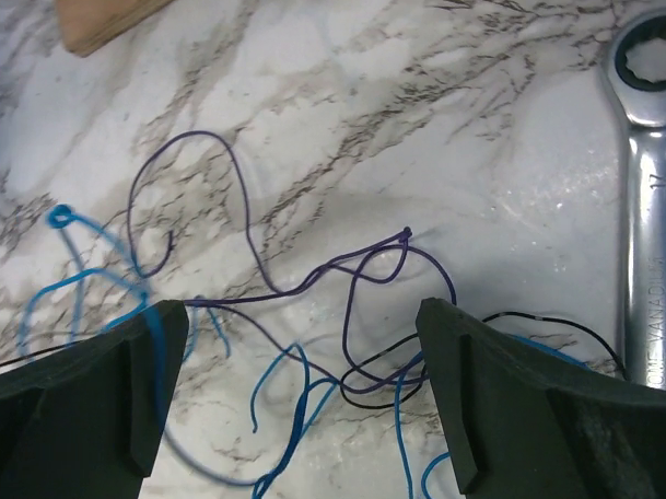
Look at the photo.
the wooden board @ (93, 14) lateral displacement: left: 12.8 cm
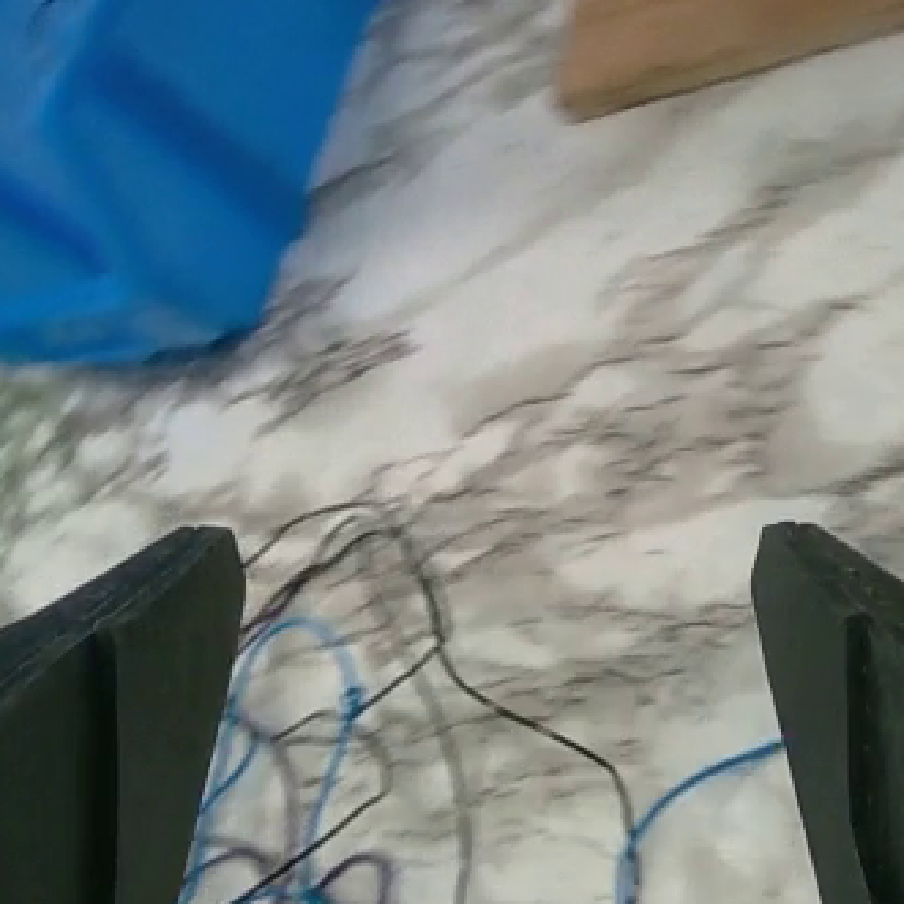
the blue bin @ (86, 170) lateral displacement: left: 14.2 cm
